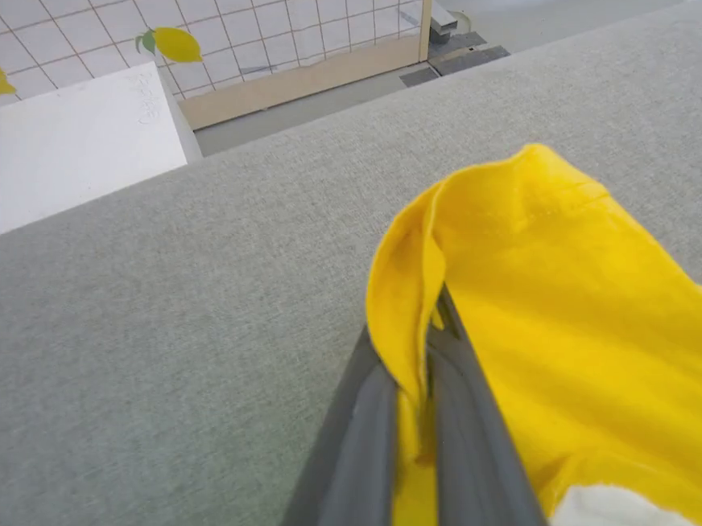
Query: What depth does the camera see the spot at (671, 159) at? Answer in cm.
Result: Around 17.2 cm.
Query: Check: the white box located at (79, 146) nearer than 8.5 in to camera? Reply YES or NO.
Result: NO.
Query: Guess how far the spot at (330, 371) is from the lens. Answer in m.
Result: It's 0.140 m away.
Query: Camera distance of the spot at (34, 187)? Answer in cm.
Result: It's roughly 50.0 cm from the lens.
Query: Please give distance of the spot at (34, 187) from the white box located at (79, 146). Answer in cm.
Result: Roughly 7.2 cm in a straight line.
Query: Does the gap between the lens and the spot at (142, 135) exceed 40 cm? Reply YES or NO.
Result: YES.
